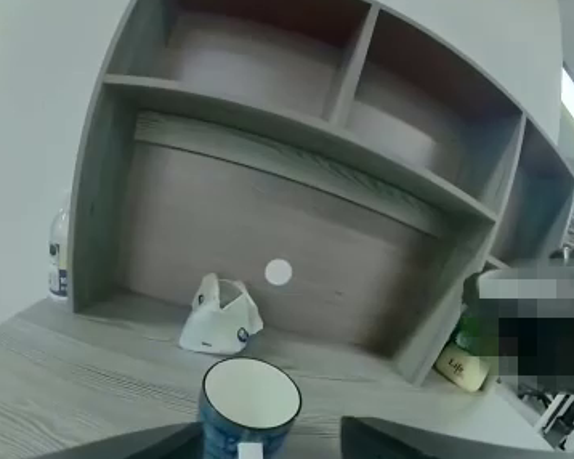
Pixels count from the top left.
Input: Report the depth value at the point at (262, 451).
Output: About 4.4 inches
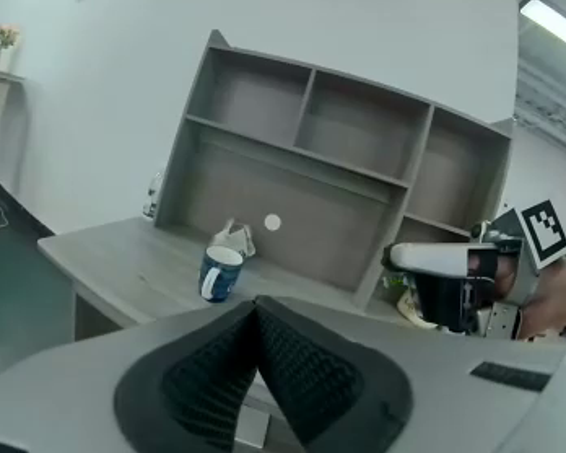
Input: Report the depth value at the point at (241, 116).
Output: About 27.7 inches
